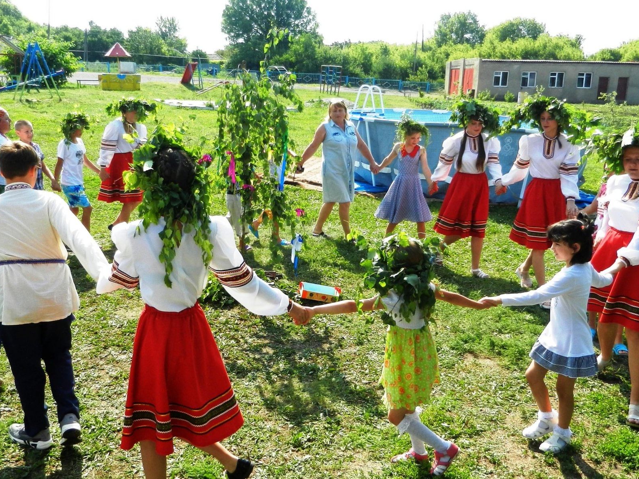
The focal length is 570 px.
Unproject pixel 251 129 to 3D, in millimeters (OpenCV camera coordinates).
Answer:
(-672, -1086, 5638)

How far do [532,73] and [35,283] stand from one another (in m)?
50.7

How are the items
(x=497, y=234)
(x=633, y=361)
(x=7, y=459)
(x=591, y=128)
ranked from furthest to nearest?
(x=497, y=234), (x=591, y=128), (x=633, y=361), (x=7, y=459)

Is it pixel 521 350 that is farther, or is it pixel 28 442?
pixel 521 350

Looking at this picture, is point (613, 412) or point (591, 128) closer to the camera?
point (613, 412)

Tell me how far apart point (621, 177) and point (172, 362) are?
340 centimetres

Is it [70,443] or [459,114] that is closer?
[70,443]

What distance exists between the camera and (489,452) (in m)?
3.55

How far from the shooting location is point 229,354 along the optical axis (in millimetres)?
4614

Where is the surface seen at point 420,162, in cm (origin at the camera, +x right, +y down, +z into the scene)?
(126, -97, 729)

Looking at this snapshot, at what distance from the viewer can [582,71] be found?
161 feet

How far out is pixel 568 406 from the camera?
11.5 feet

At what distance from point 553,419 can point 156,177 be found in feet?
9.24

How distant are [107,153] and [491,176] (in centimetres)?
463

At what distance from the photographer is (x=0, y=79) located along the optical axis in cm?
2787

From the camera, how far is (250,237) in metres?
7.48

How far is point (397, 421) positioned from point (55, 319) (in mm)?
1993

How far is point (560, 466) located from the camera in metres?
3.46

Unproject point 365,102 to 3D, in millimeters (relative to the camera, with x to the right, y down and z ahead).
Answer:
(986, -2974, 12547)

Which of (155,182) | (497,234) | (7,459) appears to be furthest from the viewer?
(497,234)

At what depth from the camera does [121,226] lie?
2.64 meters

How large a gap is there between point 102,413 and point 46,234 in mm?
1390

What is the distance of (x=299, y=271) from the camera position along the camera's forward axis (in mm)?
6419
